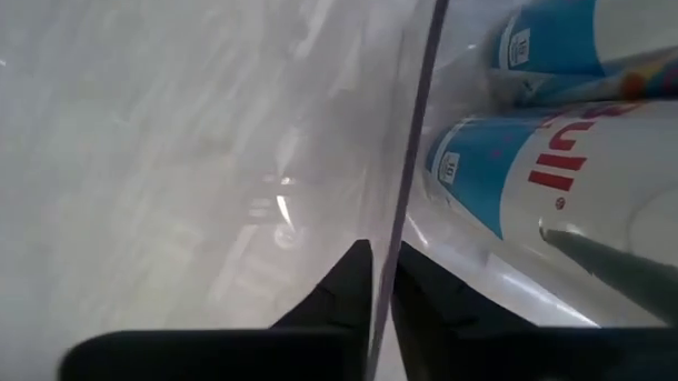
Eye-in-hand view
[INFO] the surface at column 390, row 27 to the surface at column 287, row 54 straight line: 47 mm.
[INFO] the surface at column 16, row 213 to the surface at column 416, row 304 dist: 187 mm.
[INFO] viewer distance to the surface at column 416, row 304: 76 mm.
